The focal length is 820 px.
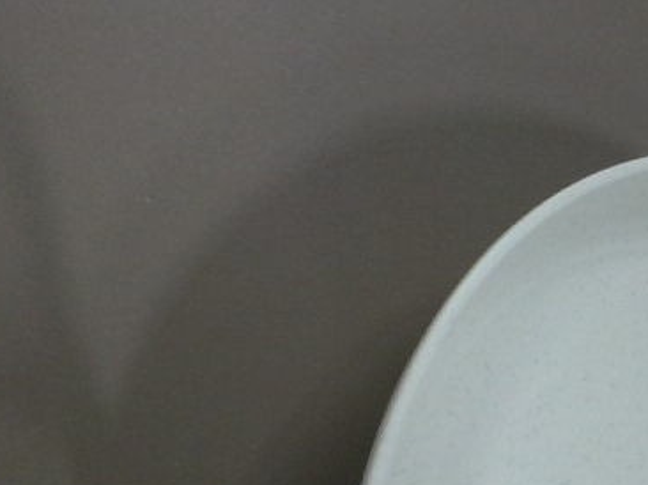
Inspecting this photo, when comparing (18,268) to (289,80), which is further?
(289,80)

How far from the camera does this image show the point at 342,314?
210 millimetres

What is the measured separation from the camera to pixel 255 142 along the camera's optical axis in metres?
0.20

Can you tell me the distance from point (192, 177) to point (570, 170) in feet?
0.36

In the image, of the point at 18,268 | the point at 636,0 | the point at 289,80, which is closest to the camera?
the point at 18,268

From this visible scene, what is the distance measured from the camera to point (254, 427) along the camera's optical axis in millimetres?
201

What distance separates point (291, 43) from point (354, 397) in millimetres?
91

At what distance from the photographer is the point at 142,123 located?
0.19 metres

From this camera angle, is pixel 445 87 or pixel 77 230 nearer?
pixel 77 230

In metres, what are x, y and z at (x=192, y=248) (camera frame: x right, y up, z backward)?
(-0.032, -0.001, -0.198)

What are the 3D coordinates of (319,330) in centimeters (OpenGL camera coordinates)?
(-0.1, -2.2, -20.8)

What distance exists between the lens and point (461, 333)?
0.18 m

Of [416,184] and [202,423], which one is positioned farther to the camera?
[416,184]

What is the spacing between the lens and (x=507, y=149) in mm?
228

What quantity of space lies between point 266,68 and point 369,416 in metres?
0.09

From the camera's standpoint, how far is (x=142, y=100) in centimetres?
19.4

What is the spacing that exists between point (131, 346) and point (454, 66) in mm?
112

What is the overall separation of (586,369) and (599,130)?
7.4cm

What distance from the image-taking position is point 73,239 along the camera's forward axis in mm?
188

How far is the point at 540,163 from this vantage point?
232mm

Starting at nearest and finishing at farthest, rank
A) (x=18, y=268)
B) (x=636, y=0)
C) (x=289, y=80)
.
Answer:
(x=18, y=268)
(x=289, y=80)
(x=636, y=0)

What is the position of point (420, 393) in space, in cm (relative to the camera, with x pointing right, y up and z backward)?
(2.0, -3.2, -17.9)
